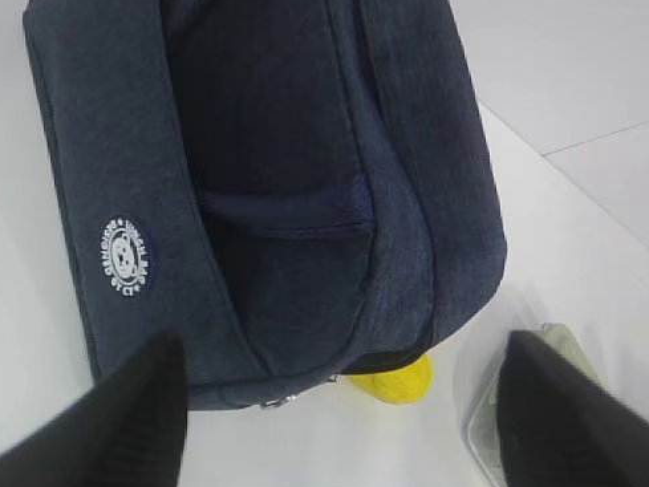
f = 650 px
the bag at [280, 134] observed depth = 23.1 cm
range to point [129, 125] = 27.3 cm
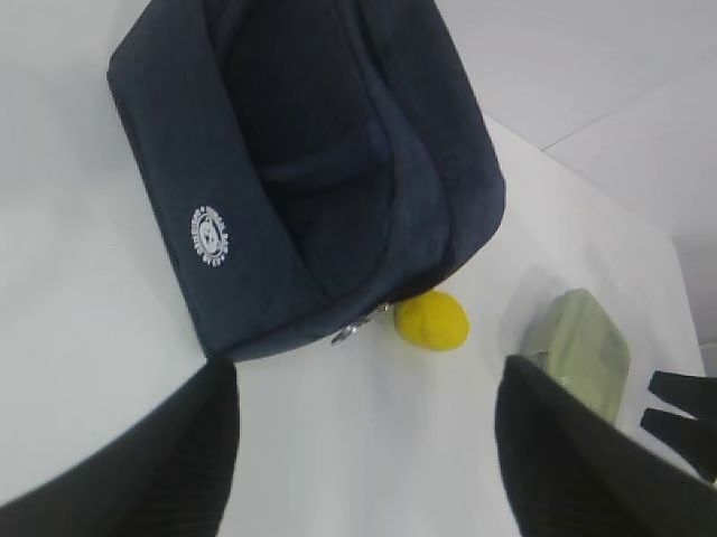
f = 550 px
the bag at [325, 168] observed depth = 24.9 cm
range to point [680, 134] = 69.0 cm
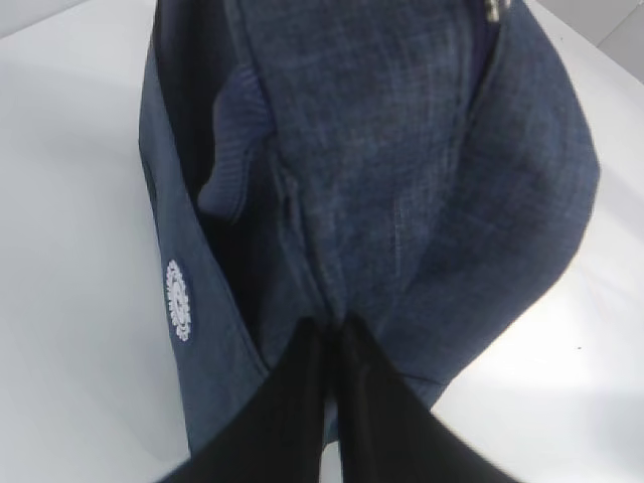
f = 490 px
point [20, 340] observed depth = 24.1 cm
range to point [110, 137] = 30.8 cm
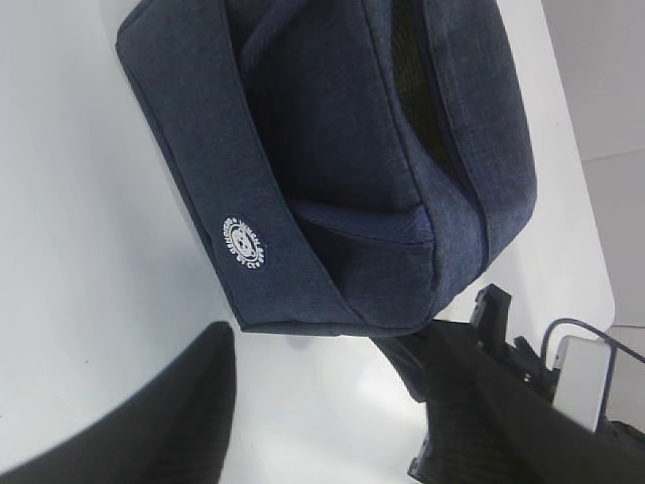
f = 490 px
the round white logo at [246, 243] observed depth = 25.9 cm
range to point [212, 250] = 30.4 cm
